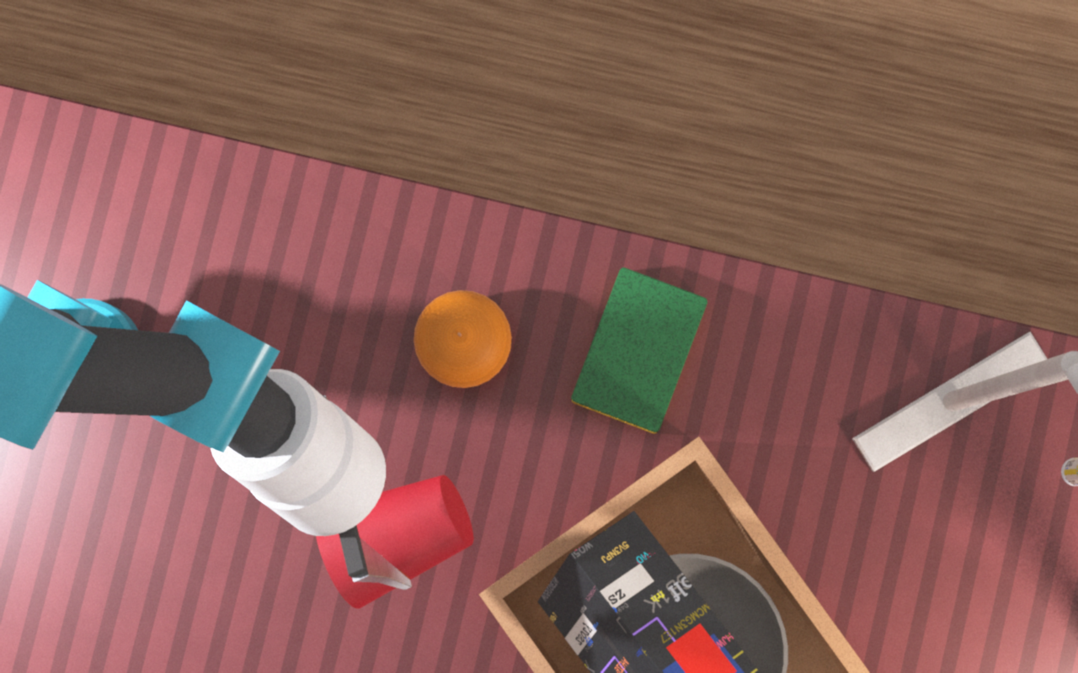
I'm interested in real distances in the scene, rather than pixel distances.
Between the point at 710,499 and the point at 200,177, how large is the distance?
474 millimetres

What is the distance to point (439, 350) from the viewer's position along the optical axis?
151.9cm

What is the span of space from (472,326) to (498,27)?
892 millimetres

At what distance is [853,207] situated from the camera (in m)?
2.31

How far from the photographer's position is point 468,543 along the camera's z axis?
4.529 feet

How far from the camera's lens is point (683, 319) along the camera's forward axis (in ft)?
5.10

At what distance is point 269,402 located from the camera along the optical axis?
1.18 metres

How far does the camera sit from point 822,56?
2326 mm

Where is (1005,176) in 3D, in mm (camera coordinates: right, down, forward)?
(532, -183, 2309)

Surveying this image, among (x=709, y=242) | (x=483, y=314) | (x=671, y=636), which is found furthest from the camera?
(x=709, y=242)

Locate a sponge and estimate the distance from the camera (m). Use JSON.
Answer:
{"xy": [639, 350], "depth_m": 1.553}

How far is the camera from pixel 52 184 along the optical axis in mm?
1603

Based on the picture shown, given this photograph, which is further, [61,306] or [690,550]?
[690,550]

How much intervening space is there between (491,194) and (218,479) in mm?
814

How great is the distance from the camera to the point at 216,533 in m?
1.58

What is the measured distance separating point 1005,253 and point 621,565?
40.97 inches

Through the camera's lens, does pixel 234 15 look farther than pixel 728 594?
Yes

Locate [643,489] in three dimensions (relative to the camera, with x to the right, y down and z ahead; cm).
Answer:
(7.7, 11.3, 149.6)
